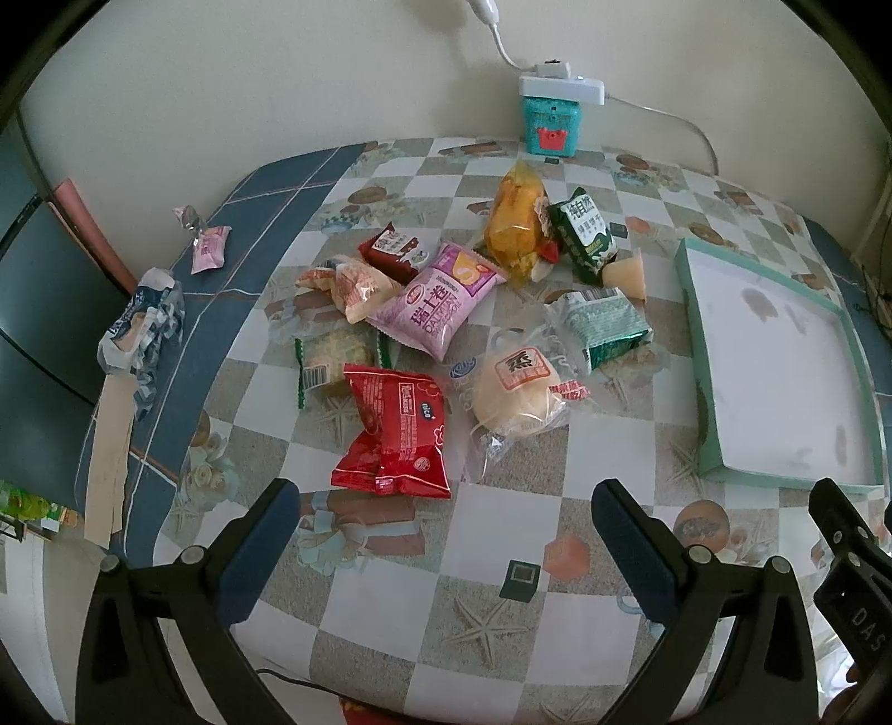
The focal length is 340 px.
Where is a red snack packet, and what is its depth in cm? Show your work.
Pixel: (397, 454)
Edges: (390, 494), (404, 372)
Size in the image = sqrt((404 - 390)^2 + (494 - 372)^2) = 123 px
True size ≈ 7.5 cm
Depth = focal length * true size / size in the image = 340 * 7.5 / 123 = 20.7 cm
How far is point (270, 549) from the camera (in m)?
0.078
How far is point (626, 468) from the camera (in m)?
0.204
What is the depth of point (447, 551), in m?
0.195
